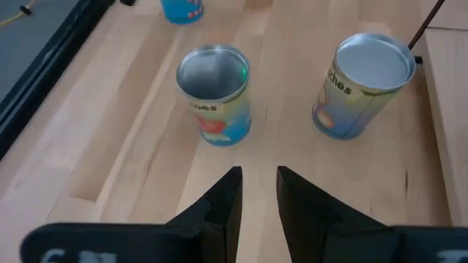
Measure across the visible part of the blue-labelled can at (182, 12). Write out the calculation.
Physical size ~ 6.3 cm
Edges: (164, 12), (203, 12)
Apparent size = 203 - 164 = 39 px
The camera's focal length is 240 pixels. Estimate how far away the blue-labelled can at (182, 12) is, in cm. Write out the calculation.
Depth = focal length * physical size / apparent size = 240 * 6.3 / 39 = 38.8 cm
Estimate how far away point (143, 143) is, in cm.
29.1
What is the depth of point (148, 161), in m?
0.280
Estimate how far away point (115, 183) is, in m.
0.270
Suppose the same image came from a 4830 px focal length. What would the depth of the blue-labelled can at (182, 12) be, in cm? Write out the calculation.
Depth = focal length * physical size / apparent size = 4830 * 6.3 / 39 = 780.2 cm
